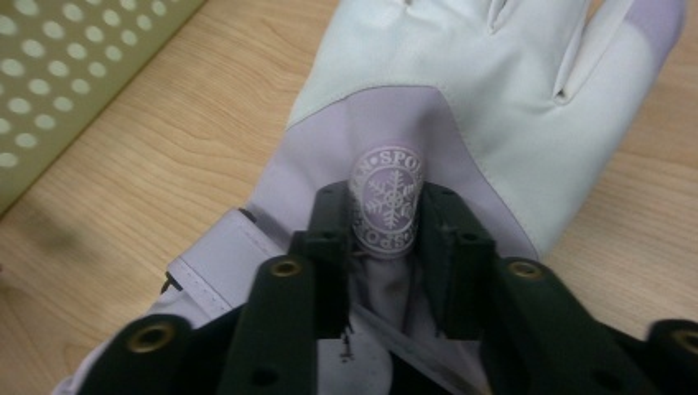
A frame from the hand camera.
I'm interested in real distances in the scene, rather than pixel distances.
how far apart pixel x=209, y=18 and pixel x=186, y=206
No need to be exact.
15 centimetres
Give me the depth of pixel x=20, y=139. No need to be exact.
I'd estimate 21 centimetres.
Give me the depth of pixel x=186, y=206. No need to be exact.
Close to 20 centimetres.
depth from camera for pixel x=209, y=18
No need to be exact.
It's 26 centimetres away.
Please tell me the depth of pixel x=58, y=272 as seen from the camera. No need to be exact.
20 centimetres.
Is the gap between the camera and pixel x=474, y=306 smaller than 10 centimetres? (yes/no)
Yes
